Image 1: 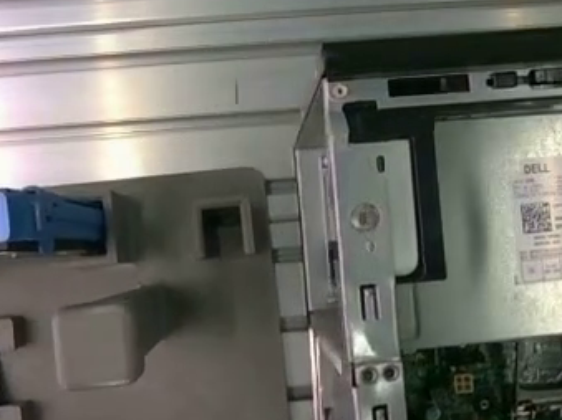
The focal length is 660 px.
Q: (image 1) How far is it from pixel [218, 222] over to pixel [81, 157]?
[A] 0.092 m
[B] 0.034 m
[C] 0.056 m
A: [A] 0.092 m
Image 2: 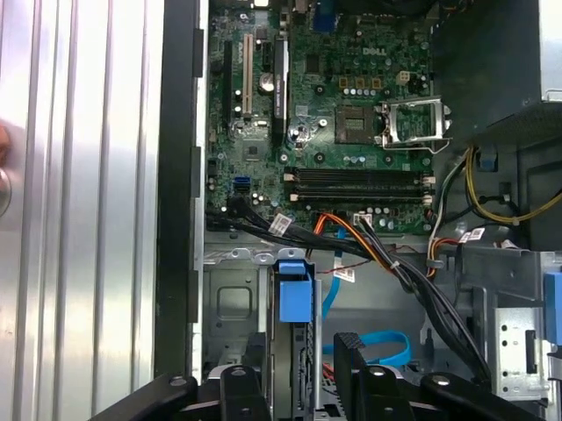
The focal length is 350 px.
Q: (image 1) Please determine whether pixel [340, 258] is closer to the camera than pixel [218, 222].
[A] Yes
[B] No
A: [A] Yes
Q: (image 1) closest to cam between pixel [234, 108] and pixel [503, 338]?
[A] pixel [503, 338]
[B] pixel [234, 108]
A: [A] pixel [503, 338]
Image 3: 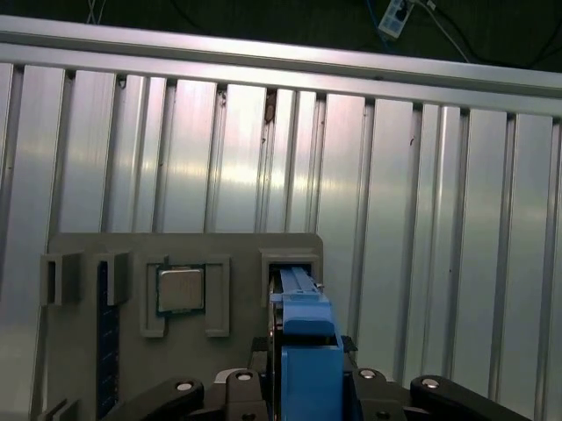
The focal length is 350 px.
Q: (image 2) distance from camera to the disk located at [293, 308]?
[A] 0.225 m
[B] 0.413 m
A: [A] 0.225 m
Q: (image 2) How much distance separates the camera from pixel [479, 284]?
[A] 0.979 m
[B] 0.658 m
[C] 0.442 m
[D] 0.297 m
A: [D] 0.297 m
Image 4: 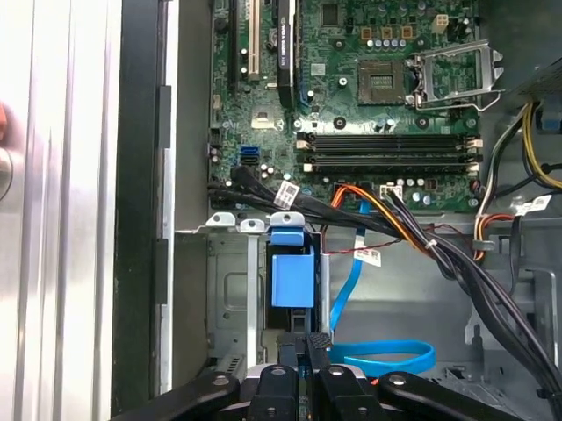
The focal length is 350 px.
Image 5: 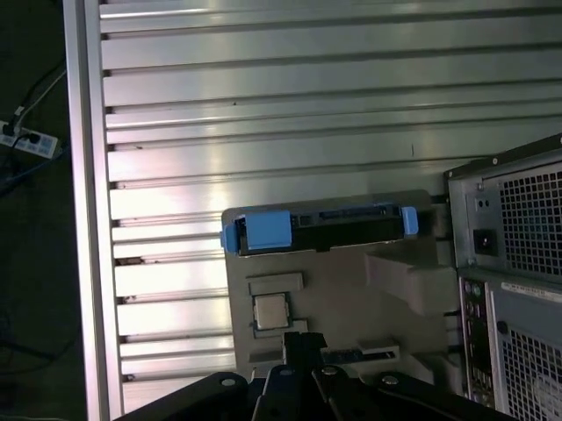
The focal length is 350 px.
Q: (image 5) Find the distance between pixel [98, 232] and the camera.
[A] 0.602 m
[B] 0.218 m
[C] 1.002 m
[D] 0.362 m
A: [D] 0.362 m
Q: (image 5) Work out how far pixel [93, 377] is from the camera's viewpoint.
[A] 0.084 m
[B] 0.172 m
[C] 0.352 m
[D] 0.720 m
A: [C] 0.352 m
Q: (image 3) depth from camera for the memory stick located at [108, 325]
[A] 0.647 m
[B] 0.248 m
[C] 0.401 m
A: [B] 0.248 m
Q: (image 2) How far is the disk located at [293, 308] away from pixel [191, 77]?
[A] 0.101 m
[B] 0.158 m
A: [B] 0.158 m
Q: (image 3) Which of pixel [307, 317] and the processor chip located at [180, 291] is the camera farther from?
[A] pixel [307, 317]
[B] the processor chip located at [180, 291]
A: [B] the processor chip located at [180, 291]
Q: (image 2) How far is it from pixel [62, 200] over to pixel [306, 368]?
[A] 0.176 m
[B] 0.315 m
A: [B] 0.315 m
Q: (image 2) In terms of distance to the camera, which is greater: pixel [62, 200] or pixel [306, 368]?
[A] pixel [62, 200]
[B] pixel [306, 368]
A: [A] pixel [62, 200]
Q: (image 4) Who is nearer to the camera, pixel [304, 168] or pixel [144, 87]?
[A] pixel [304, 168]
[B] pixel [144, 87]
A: [B] pixel [144, 87]
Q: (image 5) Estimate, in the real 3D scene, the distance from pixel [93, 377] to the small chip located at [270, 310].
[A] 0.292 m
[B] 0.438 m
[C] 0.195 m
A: [C] 0.195 m
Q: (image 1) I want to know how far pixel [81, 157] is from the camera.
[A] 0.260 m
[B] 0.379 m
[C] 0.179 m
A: [B] 0.379 m
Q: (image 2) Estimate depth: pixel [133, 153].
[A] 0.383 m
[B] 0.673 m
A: [A] 0.383 m
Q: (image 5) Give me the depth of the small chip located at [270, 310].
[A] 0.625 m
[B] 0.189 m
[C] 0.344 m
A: [C] 0.344 m
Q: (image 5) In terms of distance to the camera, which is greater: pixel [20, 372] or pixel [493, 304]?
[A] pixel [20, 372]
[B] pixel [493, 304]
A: [A] pixel [20, 372]
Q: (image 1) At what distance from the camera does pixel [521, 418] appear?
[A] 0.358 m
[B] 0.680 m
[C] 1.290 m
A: [A] 0.358 m
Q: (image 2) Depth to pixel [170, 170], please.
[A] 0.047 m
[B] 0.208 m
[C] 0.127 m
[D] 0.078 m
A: [B] 0.208 m
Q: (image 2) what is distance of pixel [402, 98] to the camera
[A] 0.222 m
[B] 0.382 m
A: [B] 0.382 m
